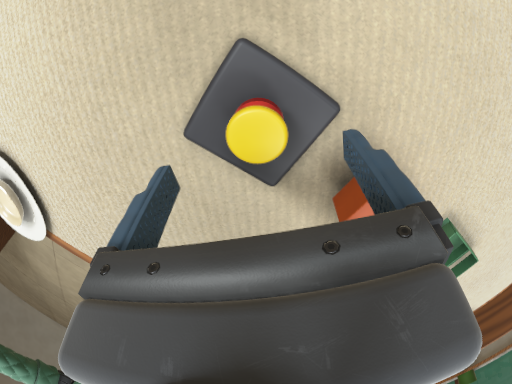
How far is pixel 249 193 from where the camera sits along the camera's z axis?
0.29m

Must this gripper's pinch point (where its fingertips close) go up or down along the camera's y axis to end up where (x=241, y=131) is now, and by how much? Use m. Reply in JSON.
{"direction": "up", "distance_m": 0.029}

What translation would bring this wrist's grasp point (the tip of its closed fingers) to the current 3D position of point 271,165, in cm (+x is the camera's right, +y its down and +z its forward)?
(1.6, -0.8, 10.6)

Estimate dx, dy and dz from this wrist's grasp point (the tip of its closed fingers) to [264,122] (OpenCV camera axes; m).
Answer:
(0.007, -0.035, 0.037)

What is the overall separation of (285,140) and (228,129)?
0.156 ft

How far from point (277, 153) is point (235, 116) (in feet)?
0.15

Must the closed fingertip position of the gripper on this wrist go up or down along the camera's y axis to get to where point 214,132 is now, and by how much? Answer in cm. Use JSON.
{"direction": "up", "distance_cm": 4.0}

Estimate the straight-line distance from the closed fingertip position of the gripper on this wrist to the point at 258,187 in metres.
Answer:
0.14

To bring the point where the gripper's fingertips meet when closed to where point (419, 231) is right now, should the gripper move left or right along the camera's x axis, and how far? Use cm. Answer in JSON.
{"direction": "right", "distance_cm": 4.3}

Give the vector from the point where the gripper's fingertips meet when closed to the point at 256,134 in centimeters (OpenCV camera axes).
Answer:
(0.0, -2.7, 4.3)

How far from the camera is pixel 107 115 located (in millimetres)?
239

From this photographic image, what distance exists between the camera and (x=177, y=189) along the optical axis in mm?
159

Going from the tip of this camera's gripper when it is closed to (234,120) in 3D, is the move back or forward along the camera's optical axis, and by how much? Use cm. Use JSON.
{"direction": "forward", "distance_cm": 3.7}

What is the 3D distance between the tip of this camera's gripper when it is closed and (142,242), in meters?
0.08

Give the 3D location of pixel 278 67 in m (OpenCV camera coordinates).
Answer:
(0.020, -0.110, 0.197)

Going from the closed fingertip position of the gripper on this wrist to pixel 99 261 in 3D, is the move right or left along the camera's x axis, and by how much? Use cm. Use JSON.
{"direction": "left", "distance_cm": 5.5}

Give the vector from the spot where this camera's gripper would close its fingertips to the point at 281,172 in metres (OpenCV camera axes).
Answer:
(0.027, -0.001, 0.111)

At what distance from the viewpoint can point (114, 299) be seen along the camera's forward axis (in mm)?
60

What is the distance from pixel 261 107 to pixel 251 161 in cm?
4.9

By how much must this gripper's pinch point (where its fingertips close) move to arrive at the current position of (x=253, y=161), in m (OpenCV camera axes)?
(-0.002, -0.006, 0.059)
